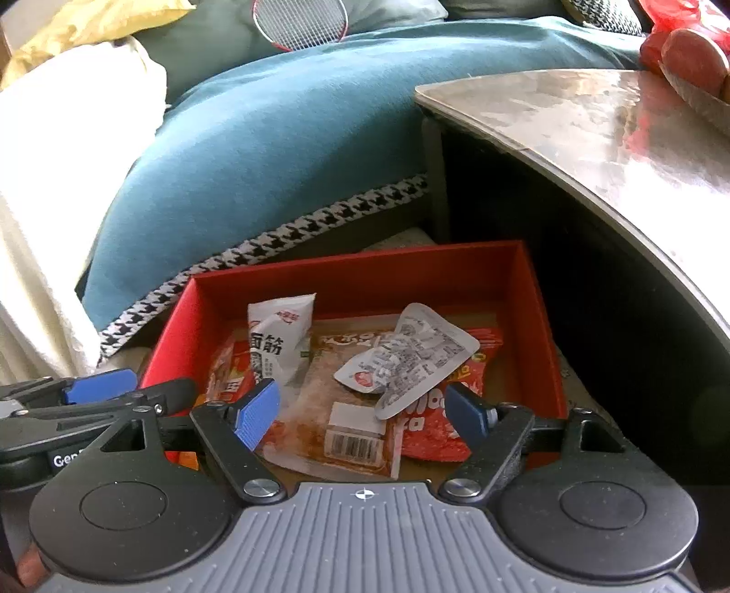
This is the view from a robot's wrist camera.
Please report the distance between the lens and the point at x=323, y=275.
261 millimeters
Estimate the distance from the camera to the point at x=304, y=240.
301 millimeters
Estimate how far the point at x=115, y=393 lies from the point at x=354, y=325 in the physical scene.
193 millimeters
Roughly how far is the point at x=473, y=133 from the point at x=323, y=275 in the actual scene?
152 millimeters
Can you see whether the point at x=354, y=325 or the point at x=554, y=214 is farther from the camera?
the point at x=354, y=325
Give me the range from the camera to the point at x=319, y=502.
54 millimeters
